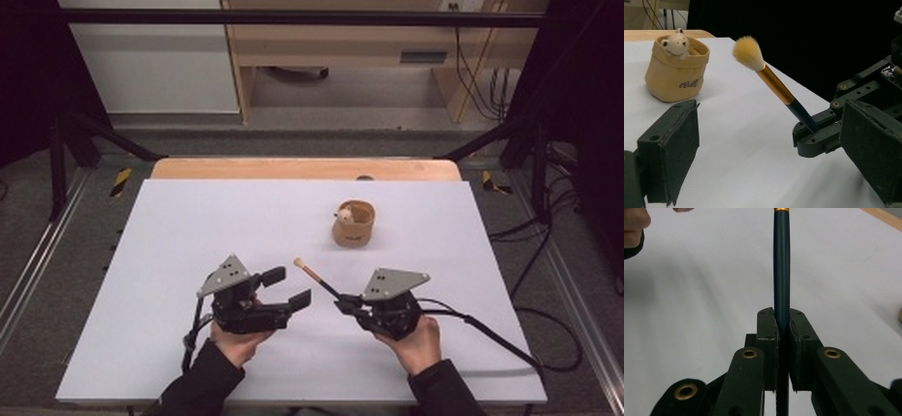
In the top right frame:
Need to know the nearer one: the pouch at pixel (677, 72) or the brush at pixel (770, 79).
brush
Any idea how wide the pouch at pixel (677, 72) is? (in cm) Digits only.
7.4
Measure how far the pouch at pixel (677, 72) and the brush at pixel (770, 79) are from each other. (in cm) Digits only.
19.9
